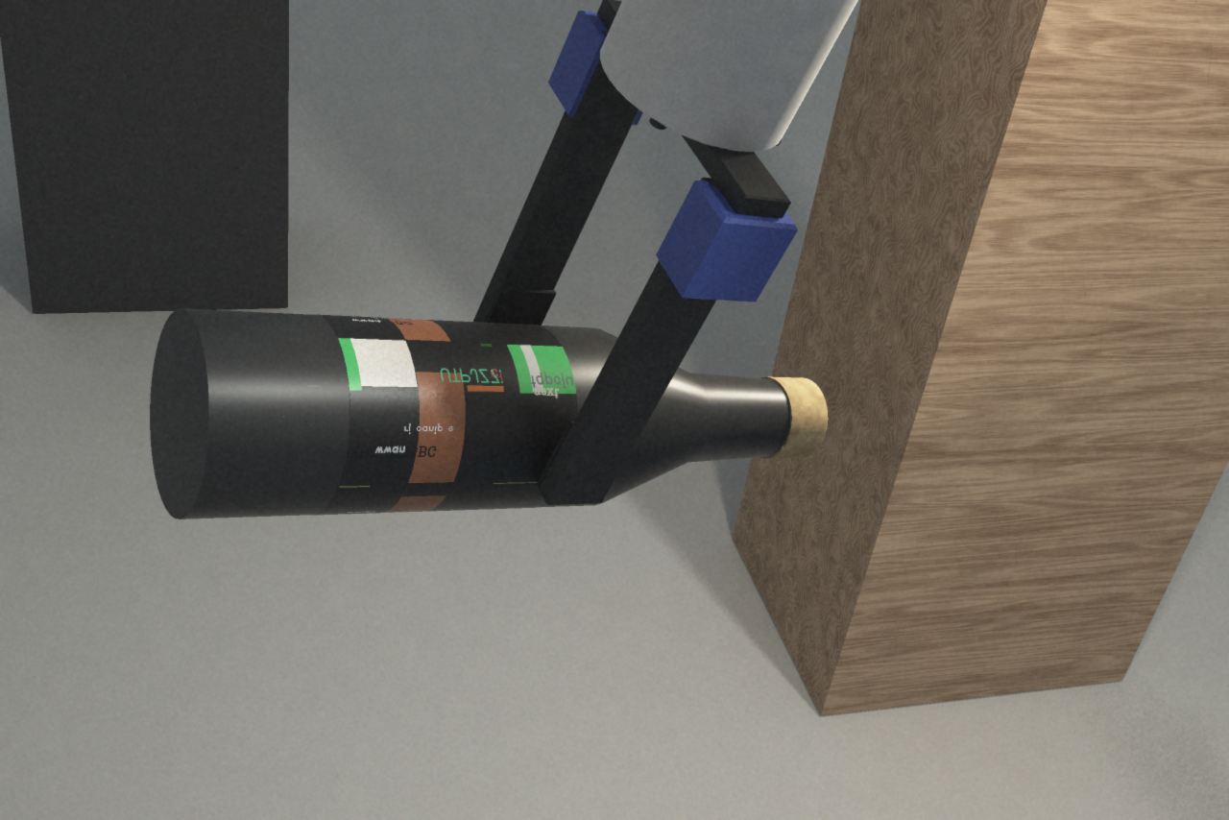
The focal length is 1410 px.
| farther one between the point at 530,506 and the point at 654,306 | the point at 530,506 |
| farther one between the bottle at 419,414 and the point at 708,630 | the point at 708,630 |
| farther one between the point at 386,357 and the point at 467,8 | the point at 467,8 |
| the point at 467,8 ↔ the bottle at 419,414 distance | 307.1 cm |
